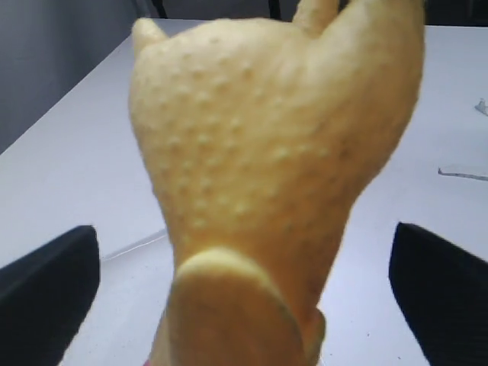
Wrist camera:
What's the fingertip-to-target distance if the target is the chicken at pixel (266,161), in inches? 2.1 inches
